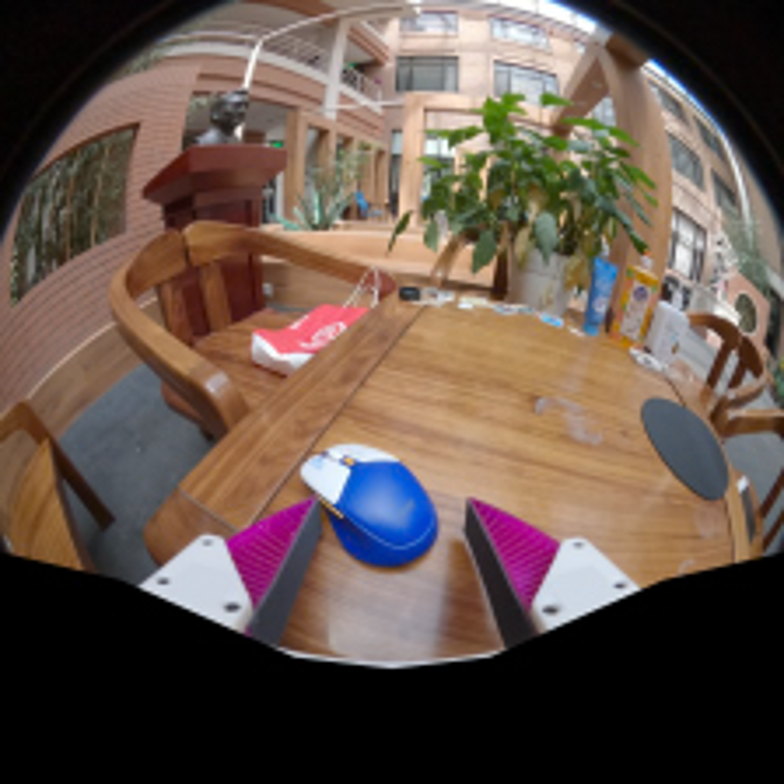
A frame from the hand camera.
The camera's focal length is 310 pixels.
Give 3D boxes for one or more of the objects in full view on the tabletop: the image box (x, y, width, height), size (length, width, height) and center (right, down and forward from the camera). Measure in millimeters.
- blue computer mouse: [301, 444, 137, 123]; [96, 58, 34]; [-15, 73, 195] mm

